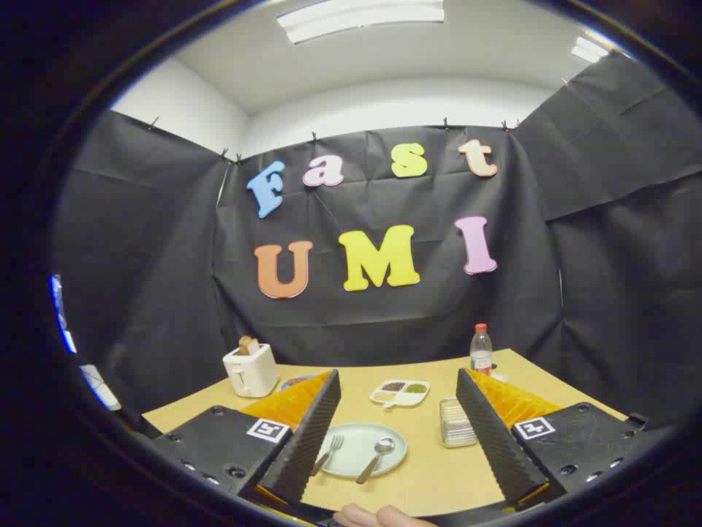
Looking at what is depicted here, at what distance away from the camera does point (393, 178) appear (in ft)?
3.639

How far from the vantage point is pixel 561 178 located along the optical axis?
681 millimetres

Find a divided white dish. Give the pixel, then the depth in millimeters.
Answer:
(400,394), 559 millimeters

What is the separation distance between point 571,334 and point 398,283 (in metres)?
0.910

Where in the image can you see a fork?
[333,447]

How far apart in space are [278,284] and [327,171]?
0.708 m

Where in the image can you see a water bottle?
(481, 350)

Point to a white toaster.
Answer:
[251, 369]

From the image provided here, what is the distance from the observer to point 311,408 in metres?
0.091

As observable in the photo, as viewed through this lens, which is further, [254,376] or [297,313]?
[297,313]

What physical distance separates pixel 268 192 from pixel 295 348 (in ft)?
3.116

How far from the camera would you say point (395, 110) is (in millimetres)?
1186

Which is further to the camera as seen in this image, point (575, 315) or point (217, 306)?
point (217, 306)

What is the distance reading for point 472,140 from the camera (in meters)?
1.036

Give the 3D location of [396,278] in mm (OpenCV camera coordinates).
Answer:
(205, 78, 1051)

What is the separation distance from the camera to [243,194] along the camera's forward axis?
49.58 inches

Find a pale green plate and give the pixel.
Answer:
(359,463)

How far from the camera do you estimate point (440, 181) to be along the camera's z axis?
1.058 m

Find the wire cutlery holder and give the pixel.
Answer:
[458, 423]

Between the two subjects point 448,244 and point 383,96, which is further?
point 383,96

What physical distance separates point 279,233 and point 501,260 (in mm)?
1110

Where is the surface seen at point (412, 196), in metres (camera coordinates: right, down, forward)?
(0.285, -0.378, 1.081)

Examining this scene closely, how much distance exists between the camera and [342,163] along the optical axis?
3.840 ft
